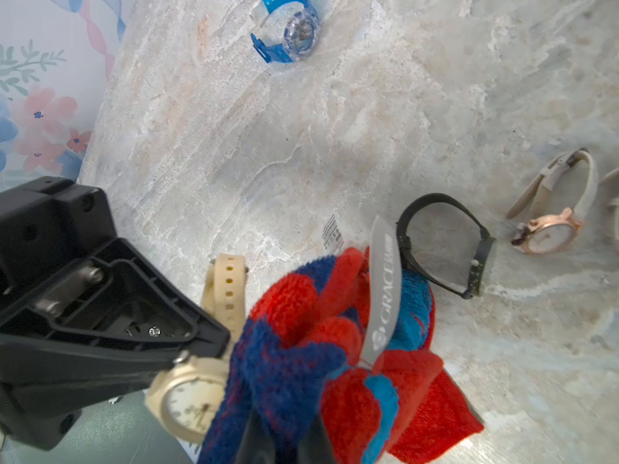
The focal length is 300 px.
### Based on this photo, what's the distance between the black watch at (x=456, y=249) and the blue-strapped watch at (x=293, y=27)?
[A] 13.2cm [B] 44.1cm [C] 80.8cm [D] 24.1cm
[D] 24.1cm

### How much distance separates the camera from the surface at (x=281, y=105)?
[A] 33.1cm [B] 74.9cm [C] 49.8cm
[A] 33.1cm

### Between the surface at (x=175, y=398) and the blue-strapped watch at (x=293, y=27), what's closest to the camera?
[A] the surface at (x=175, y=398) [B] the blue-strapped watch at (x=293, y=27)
[A] the surface at (x=175, y=398)

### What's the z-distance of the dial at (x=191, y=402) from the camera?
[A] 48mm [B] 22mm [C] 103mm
[C] 103mm

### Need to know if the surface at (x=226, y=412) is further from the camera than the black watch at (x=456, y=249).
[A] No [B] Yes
[A] No

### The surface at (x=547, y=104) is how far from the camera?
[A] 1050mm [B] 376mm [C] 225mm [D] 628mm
[C] 225mm

